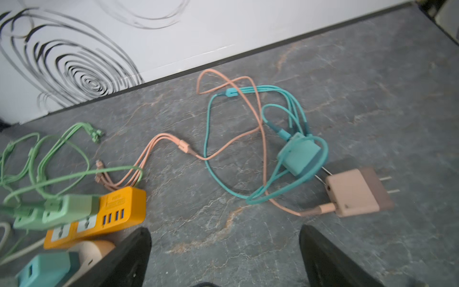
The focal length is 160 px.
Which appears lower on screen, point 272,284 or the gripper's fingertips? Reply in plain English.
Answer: Point 272,284 is lower in the frame.
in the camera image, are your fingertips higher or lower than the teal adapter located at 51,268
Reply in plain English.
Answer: The fingertips are higher in the camera image.
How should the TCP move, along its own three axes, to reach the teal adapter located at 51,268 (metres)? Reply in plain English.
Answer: Shift 0.203m to the left, 0.123m down and 0.047m forward.
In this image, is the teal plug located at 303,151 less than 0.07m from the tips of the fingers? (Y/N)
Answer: N.
